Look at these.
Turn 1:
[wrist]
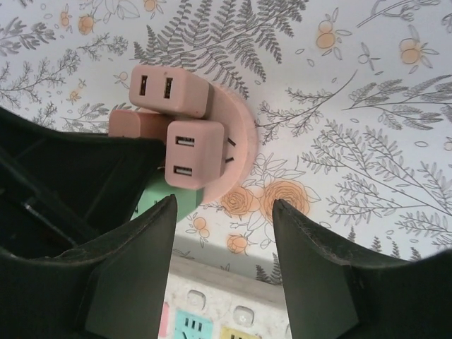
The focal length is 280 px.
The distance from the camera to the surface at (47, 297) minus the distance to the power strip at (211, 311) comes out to -7.1 inches.
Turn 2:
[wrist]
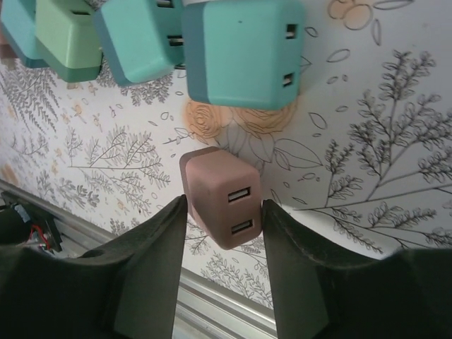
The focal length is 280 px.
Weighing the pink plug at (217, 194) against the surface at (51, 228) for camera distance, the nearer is the pink plug at (217, 194).
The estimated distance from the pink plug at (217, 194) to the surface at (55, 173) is 11.8 inches.
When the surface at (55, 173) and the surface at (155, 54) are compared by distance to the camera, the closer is the surface at (155, 54).
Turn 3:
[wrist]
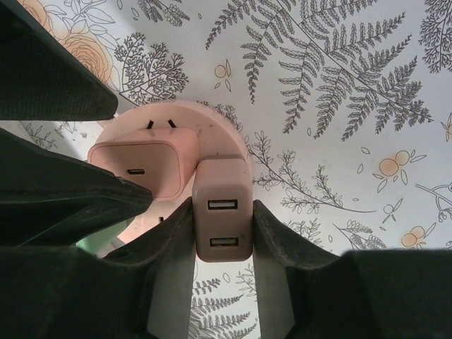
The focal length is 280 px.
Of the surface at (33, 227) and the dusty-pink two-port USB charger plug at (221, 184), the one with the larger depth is the dusty-pink two-port USB charger plug at (221, 184).
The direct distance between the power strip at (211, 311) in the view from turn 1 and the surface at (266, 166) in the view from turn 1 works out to 5.1 inches.
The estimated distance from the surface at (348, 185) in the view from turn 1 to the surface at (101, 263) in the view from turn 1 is 7.6 inches.
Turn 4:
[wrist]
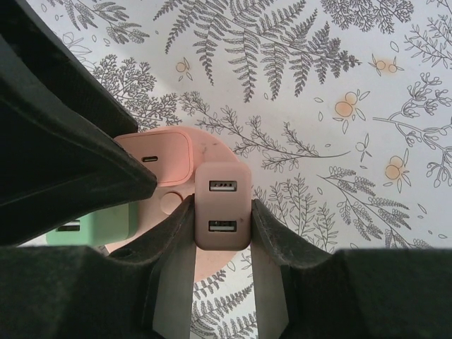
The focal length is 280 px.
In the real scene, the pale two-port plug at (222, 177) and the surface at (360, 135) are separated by 5.1 inches, point to point.
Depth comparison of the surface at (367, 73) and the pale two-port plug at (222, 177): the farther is the surface at (367, 73).
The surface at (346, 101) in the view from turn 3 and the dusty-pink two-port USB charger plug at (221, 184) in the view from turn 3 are 4.2 inches apart.
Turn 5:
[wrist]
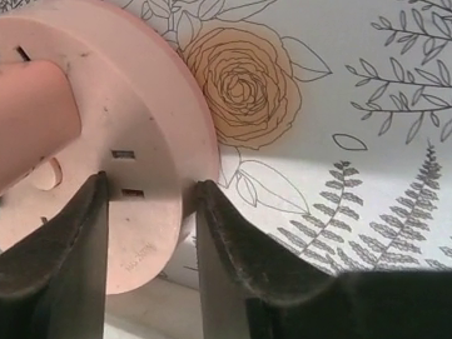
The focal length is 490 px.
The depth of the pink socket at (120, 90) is 5.1 inches.
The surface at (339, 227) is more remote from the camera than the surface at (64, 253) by 2.8 inches.
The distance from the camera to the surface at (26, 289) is 2.5 inches.
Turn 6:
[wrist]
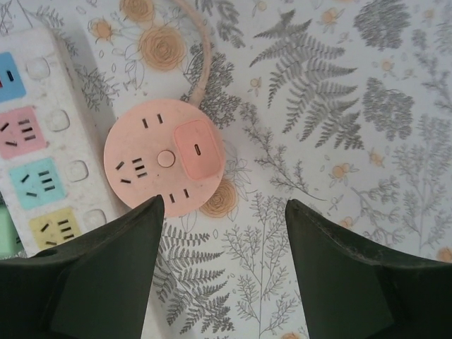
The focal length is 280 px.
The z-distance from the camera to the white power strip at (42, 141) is 8.5 inches.
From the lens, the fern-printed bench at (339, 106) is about 11.2 inches away.
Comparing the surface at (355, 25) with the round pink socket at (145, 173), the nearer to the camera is the round pink socket at (145, 173).
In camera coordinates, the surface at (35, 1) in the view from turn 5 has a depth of 6.0 inches.
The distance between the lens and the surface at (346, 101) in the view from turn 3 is 6.8 inches.
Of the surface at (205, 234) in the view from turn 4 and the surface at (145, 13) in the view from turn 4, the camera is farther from the surface at (145, 13) in the view from turn 4.
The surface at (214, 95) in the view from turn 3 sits 7.0 inches from the camera.
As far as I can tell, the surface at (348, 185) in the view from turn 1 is 8.4 inches from the camera.
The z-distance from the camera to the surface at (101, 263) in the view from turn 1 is 2.5 inches.
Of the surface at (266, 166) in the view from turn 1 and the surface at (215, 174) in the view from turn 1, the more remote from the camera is the surface at (266, 166) in the view from turn 1.
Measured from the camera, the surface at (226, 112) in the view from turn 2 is 6.0 inches away.
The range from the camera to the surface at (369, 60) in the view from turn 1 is 7.8 inches.
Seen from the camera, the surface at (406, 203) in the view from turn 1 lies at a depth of 8.0 inches.
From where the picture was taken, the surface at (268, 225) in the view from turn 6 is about 11.1 inches away.
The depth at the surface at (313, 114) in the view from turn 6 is 11.1 inches.
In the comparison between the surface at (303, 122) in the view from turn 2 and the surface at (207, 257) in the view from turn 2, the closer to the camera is the surface at (303, 122) in the view from turn 2.
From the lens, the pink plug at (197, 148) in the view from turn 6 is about 7.7 inches away.
